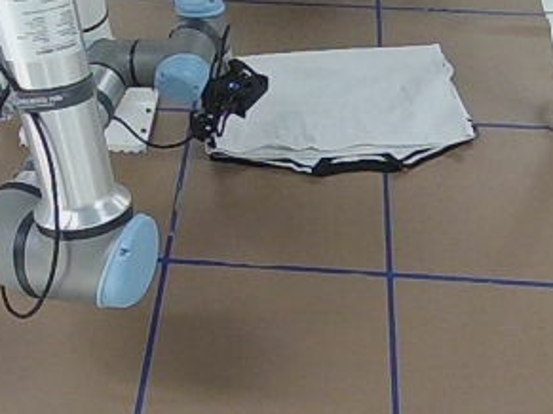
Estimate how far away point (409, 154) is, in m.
1.40
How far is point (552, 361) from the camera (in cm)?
114.0
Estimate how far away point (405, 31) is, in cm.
164.9
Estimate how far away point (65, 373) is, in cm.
112.5
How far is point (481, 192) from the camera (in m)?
1.35
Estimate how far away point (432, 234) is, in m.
1.30
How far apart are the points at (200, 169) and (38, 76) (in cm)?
68.5
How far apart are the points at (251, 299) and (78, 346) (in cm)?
29.9
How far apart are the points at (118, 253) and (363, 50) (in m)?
1.01
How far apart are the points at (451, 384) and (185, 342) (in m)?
0.43
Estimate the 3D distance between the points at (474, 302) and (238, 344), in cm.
41.2
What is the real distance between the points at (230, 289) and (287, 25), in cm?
76.3
